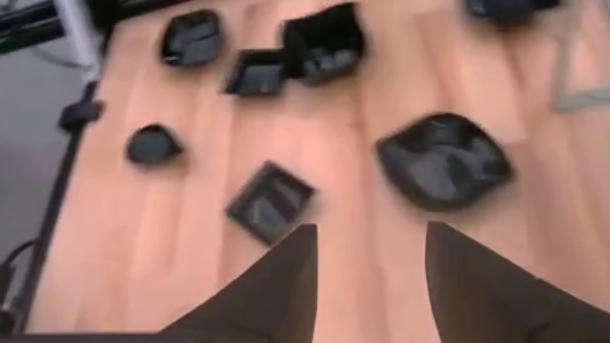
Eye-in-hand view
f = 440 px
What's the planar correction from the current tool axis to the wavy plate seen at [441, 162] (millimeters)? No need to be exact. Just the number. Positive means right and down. 74, 63
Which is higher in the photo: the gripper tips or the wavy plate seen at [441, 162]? the wavy plate seen at [441, 162]
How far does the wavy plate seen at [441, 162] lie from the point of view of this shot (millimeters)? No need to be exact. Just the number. 344
